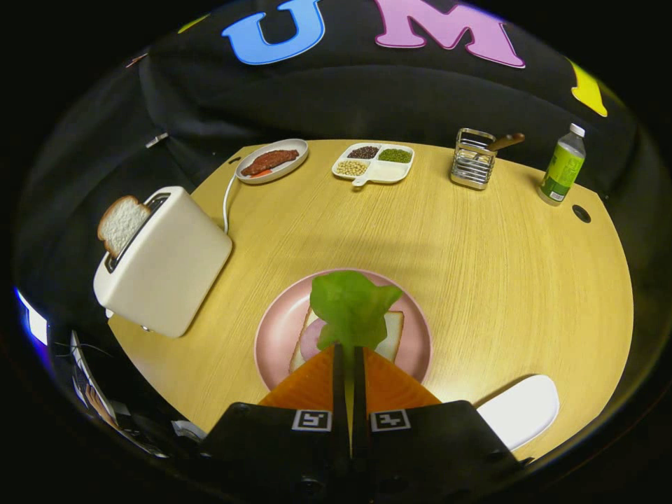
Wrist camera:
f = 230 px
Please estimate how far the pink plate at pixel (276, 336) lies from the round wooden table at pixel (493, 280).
about 11.5in
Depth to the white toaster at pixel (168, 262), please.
about 10.2in
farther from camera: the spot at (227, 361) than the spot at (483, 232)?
no
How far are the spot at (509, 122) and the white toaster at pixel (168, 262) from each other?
about 30.8in
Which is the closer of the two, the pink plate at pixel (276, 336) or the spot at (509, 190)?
the pink plate at pixel (276, 336)
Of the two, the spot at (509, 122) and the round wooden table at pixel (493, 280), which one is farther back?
the spot at (509, 122)
